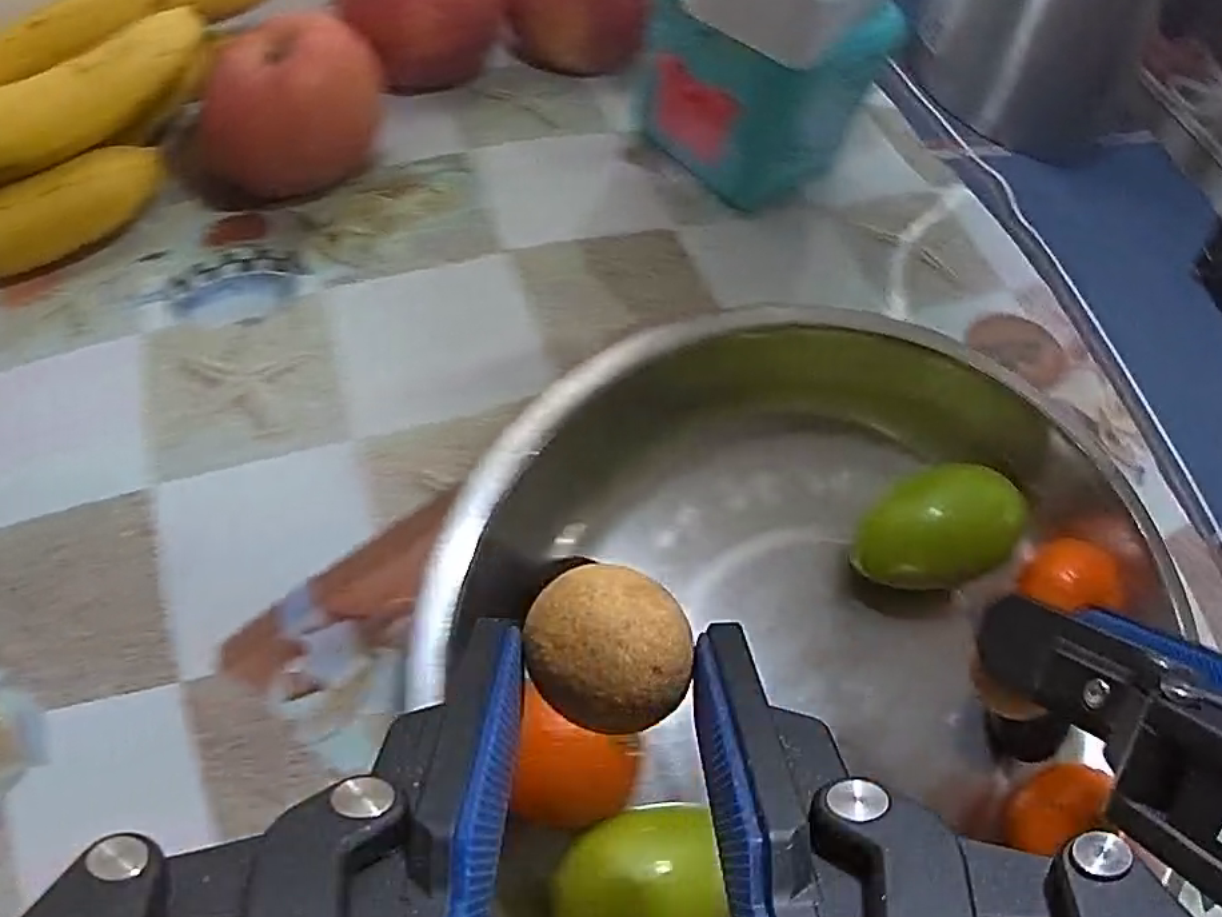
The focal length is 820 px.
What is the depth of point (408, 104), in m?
0.33
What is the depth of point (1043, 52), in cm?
33.8
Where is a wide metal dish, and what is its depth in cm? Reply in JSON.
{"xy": [721, 454], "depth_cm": 25.2}
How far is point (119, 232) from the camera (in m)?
0.28
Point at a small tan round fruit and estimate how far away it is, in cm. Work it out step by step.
Pixel: (610, 646)
Edges: (524, 649), (693, 649)
Span in the image = 693 − 524 = 169 px
Real span ≈ 2.5 cm
Distance = focal length × real span ÷ span in the image = 820 × 2.5 ÷ 169 = 12.1 cm
